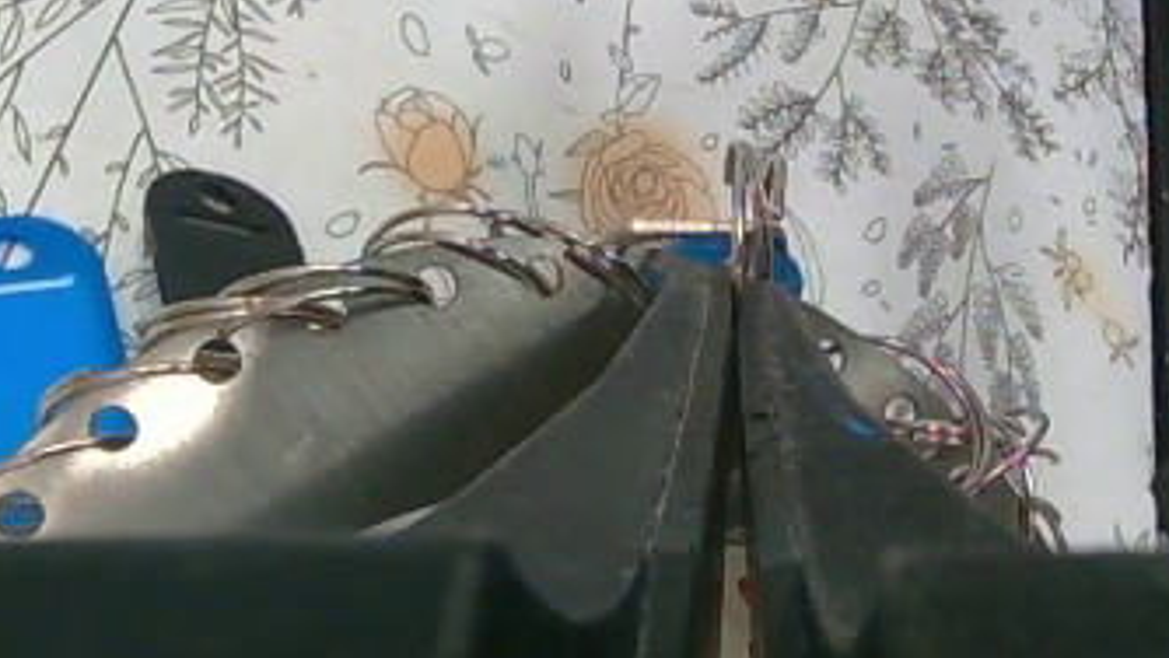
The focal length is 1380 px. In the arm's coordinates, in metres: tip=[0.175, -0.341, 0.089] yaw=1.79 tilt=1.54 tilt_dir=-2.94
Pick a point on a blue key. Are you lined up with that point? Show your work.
Blue key: at (15, 320)
Spot straight below the gripper: (507, 529)
Gap right in the picture ≈ -0.070 m
Gap up in the picture ≈ 0.009 m
Picture right, in the arm's axes = (cos(yaw), sin(yaw)) = (cos(1.79), sin(1.79)) = (-0.217, 0.976)
Picture up, in the arm's axes = (-sin(yaw), cos(yaw)) = (-0.976, -0.217)
Move = gap right × picture right + gap up × picture up = -0.070 × (-0.217, 0.976) + 0.009 × (-0.976, -0.217) = (0.006, -0.070) m
Goal = tip + move = (0.175, -0.341) + (0.006, -0.070) = (0.181, -0.411) m
Distance to move = √(0.006² + (-0.070)²) = 0.070 m
Lined up (within 0.02 m)? 0.070 ≥ 0.02, so no
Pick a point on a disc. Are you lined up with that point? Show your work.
Disc: at (250, 397)
Spot straight below the gripper: (507, 529)
Gap right in the picture ≈ -0.044 m
Gap up in the picture ≈ -0.013 m (measured in the arm's xy plane; from this camera angle, the point appears above the landing spot)
Picture right, in the arm's axes = (cos(yaw), sin(yaw)) = (cos(1.79), sin(1.79)) = (-0.217, 0.976)
Picture up, in the arm's axes = (-sin(yaw), cos(yaw)) = (-0.976, -0.217)
Move = gap right × picture right + gap up × picture up = -0.044 × (-0.217, 0.976) + (-0.013) × (-0.976, -0.217) = (0.022, -0.040) m
Goal = tip + move = (0.175, -0.341) + (0.022, -0.040) = (0.197, -0.381) m
Distance to move = √(0.022² + (-0.040)²) = 0.046 m
Lined up (within 0.02 m)? 0.046 ≥ 0.02, so no
